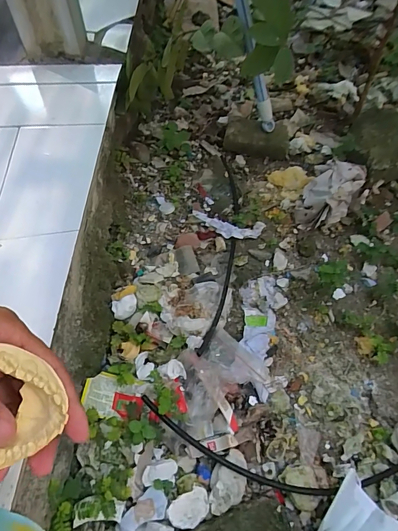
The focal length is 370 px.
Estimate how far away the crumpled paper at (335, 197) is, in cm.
74.1
